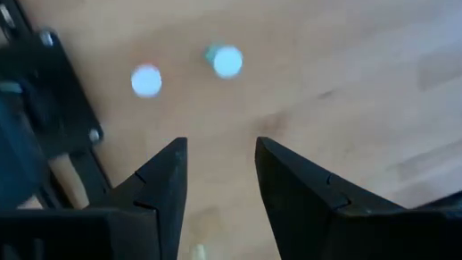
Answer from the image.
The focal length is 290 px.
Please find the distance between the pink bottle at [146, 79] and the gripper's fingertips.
approximately 16.2 cm
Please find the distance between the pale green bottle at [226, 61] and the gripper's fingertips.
approximately 16.3 cm
